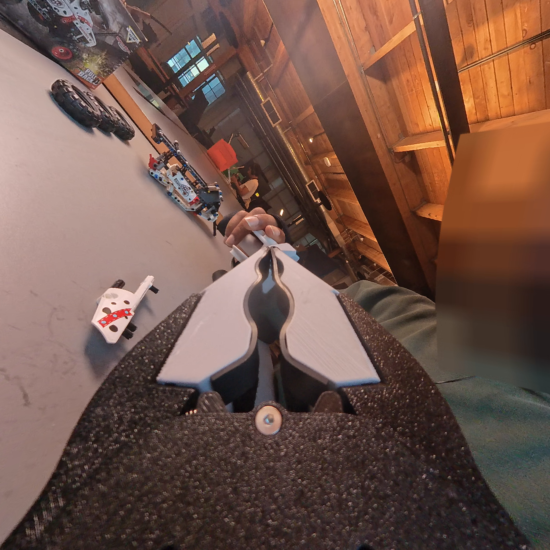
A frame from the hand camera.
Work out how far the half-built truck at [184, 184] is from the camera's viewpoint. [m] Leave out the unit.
0.469
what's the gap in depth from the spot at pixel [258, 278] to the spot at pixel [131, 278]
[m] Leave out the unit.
0.118
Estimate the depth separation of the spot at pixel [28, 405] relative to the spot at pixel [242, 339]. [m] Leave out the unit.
0.031
